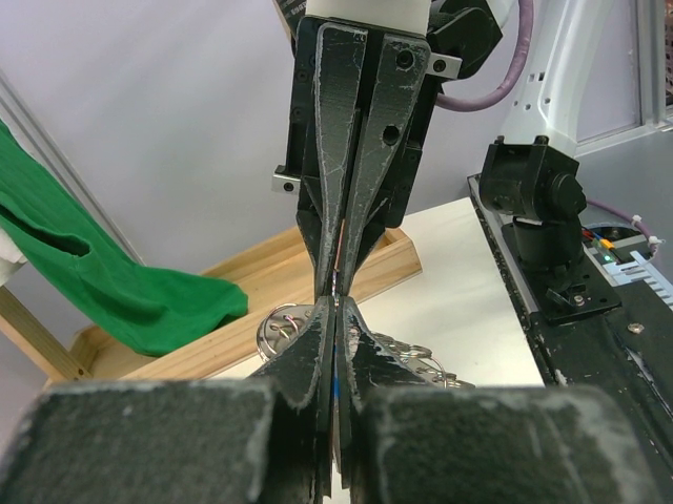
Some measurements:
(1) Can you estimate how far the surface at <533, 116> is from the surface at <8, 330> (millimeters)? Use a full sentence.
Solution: The vector from the surface at <8, 330> to the surface at <533, 116> has a length of 690 mm.
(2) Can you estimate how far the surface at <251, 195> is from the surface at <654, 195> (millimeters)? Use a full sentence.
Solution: The vector from the surface at <654, 195> to the surface at <251, 195> has a length of 637 mm.
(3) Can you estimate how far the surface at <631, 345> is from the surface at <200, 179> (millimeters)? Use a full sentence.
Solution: The vector from the surface at <200, 179> to the surface at <631, 345> has a length of 718 mm.
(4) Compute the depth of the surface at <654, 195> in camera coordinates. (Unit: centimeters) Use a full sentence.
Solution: From where the picture was taken, the surface at <654, 195> is about 50.2 cm away.
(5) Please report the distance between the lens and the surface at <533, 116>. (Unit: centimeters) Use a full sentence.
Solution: The surface at <533, 116> appears at a camera distance of 39.0 cm.
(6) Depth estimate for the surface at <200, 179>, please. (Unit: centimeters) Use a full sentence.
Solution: The surface at <200, 179> lies at roughly 78.8 cm from the camera.
